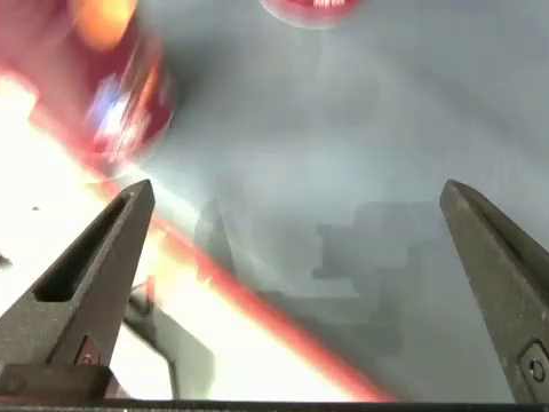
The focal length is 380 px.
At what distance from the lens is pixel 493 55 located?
20.9 cm

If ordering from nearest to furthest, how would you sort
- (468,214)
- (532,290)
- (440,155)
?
(532,290) → (468,214) → (440,155)

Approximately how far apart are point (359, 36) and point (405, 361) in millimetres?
165

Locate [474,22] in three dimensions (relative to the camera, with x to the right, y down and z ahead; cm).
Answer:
(11.3, -10.4, 21.4)

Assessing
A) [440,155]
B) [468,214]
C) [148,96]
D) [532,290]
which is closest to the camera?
[532,290]

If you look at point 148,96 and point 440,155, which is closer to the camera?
point 148,96

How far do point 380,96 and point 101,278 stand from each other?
0.165m

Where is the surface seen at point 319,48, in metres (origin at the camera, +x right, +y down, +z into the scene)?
(0.024, -0.084, 0.202)

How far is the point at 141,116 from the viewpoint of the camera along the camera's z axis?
0.156 m

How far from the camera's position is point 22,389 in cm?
5.8

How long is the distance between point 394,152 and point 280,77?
7.0 centimetres

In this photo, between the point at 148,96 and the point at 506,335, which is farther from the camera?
the point at 148,96

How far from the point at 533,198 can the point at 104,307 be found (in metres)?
0.198

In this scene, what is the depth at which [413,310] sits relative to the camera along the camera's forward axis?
0.167 m

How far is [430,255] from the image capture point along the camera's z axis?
17.5 centimetres

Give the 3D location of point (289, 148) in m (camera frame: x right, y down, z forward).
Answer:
(0.007, -0.028, 0.186)

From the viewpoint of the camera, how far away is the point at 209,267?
0.169m

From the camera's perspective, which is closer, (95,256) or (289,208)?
(95,256)

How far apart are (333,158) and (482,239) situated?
9.9 centimetres

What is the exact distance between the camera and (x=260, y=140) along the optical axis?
187mm

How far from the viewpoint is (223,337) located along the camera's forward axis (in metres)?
0.170

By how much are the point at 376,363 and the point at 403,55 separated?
15.7cm

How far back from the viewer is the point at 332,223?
0.577 ft
